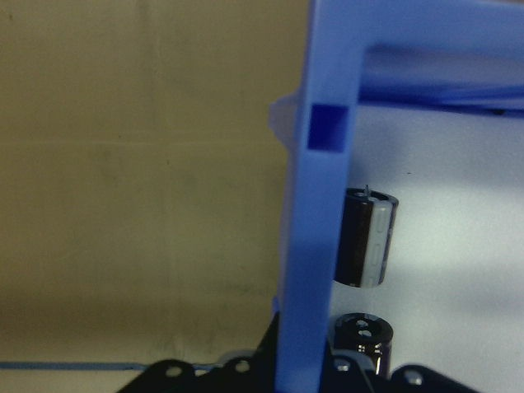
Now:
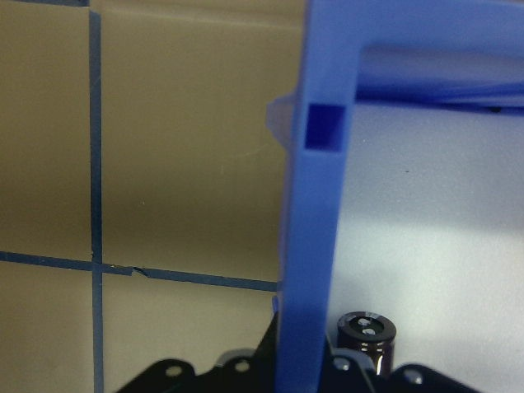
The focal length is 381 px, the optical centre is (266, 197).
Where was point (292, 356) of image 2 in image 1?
moved
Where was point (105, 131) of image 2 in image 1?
out of view
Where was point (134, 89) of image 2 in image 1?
out of view
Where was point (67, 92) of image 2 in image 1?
out of view
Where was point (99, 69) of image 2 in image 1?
out of view
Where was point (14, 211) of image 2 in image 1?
out of view
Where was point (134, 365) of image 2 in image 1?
out of view
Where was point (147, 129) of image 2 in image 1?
out of view
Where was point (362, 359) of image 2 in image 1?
on the gripper
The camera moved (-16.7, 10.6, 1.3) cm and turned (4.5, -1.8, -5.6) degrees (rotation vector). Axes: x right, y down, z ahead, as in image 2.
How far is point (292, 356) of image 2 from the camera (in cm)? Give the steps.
Match in image 1: it moved, so can't triangulate
Depth by eye ≈ 10.8 cm
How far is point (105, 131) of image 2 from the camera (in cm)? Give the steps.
Match in image 1: out of view, so can't triangulate
Depth by eye ≈ 34.3 cm
